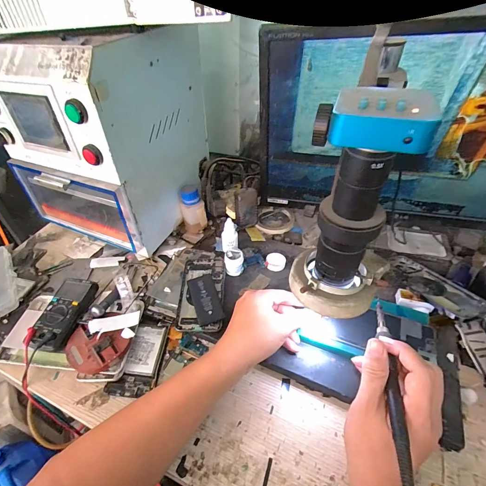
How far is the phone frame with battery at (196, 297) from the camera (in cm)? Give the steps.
Edge pixels: (206, 252), (198, 331)
True size: about 13.6 cm
Size in the image = sqrt((206 - 198)^2 + (331 - 252)^2) = 79 px
Focal length: about 290 px
Distance from the camera = focal length * true size / size in the image = 290 * 13.6 / 79 = 49.9 cm
